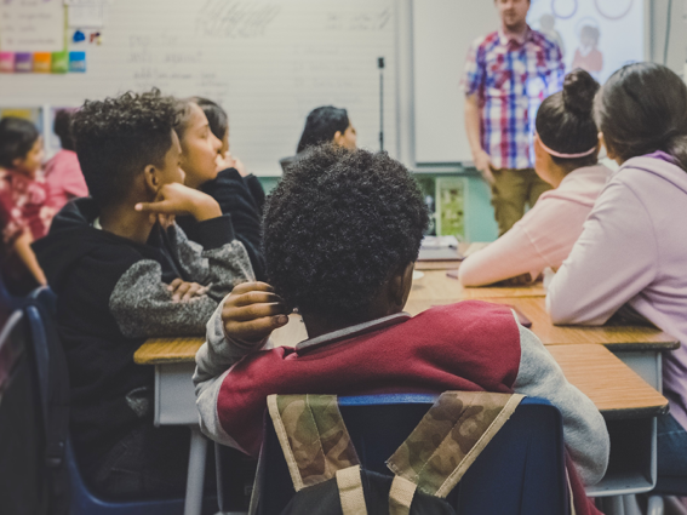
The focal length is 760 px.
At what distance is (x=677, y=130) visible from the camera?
4.93 ft

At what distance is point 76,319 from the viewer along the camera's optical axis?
4.90 feet

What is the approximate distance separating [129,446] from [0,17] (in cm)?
410

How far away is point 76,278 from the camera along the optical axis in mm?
1465

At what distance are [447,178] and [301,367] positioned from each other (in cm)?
397

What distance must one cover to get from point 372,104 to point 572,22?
1289 mm

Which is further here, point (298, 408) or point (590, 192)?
point (590, 192)

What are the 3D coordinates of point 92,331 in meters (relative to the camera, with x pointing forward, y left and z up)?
(1.49, 0.48, -0.14)

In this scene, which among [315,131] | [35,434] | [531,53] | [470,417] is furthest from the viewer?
[531,53]

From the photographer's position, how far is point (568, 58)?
4.48 meters

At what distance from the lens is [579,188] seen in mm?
1813

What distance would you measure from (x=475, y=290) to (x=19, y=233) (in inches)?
89.3

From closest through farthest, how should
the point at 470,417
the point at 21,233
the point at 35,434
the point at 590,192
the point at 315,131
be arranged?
the point at 470,417, the point at 35,434, the point at 590,192, the point at 315,131, the point at 21,233

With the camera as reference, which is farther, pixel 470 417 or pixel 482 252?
pixel 482 252

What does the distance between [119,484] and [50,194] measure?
2.36 meters

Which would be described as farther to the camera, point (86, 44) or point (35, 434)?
point (86, 44)

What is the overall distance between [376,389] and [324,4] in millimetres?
4189

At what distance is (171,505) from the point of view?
1.46 metres

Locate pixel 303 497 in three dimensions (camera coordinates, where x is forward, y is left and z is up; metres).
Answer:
(0.71, 0.04, -0.22)

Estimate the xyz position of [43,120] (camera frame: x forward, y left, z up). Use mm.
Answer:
(4713, 1831, 836)

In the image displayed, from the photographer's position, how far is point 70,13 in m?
4.64

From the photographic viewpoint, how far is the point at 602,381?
115cm

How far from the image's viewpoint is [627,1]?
4.50m
